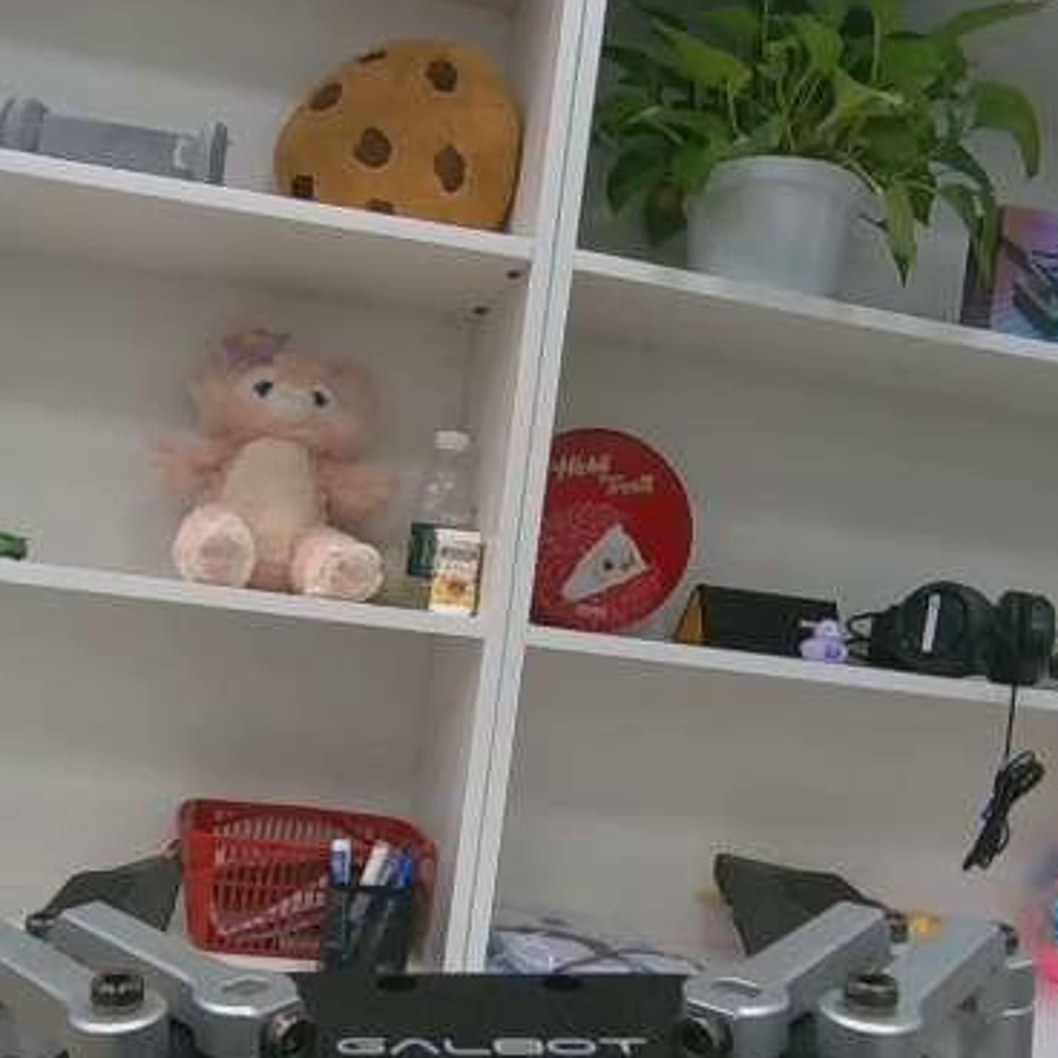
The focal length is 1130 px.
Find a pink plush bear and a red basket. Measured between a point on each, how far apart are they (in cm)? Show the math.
Pink plush bear: pixel (274, 467), depth ~ 110.7 cm
Red basket: pixel (254, 861), depth ~ 105.3 cm
Gap across the image ~ 37.6 cm
Depth gap = 110.7 - 105.3 = 5.4 cm
Straight-line distance = sqrt(gap across the image**2 + depth gap**2) = sqrt(37.6**2 + 5.4**2) = 38.0 cm
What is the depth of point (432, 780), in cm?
117.2
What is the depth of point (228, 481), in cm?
110.8
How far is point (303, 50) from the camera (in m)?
1.203
